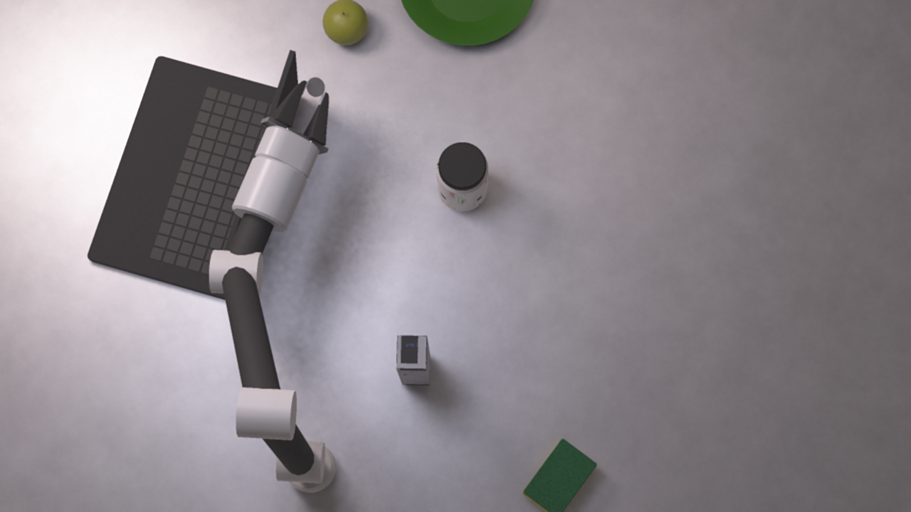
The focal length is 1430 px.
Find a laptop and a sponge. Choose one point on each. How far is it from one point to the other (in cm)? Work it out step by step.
Laptop: pixel (184, 171), depth ≈ 205.0 cm
Sponge: pixel (559, 478), depth ≈ 193.4 cm
Offset in the image plane ≈ 67.5 cm
Depth offset = 205.0 − 193.4 = 11.6 cm
Straight-line distance = √(offset in the image plane² + depth offset²) = √(67.5² + 11.6²) = 68.5 cm
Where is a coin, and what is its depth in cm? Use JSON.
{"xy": [315, 87], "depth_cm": 179.3}
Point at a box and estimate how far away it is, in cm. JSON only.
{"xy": [413, 360], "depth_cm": 182.3}
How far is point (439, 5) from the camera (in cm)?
210.8
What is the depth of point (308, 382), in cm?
200.0
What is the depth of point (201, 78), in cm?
207.9
